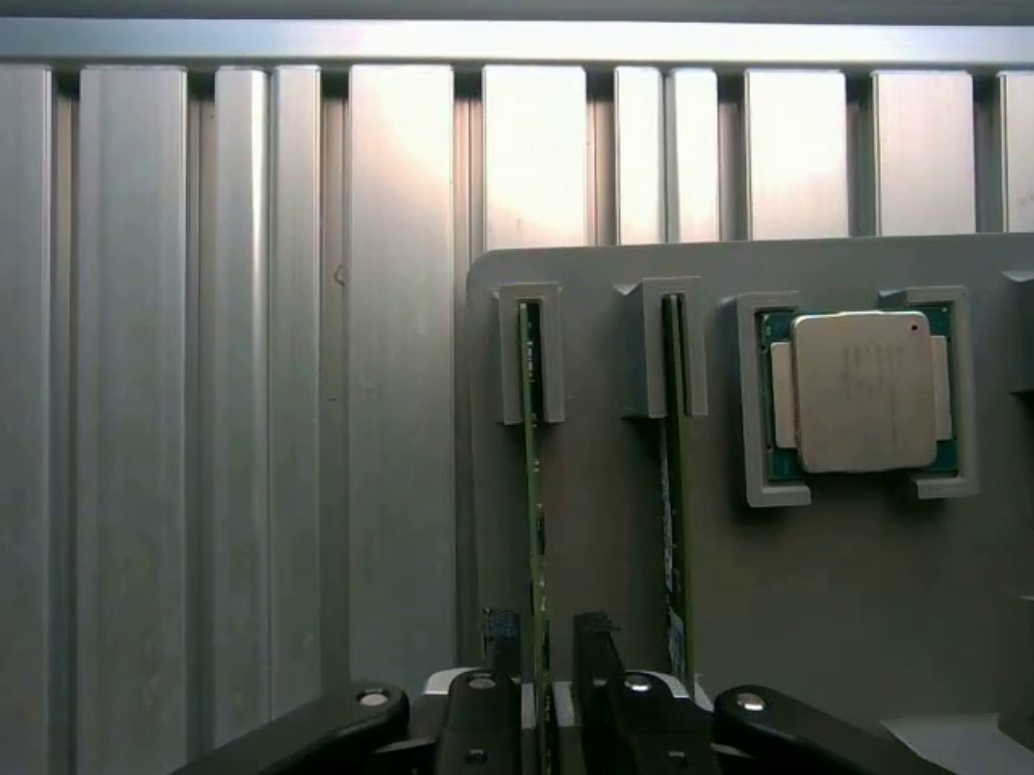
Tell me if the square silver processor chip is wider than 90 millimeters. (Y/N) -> N.
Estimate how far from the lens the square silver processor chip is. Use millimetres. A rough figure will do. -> About 169 millimeters.
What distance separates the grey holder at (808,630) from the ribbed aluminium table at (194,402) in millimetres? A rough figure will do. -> About 190 millimeters.
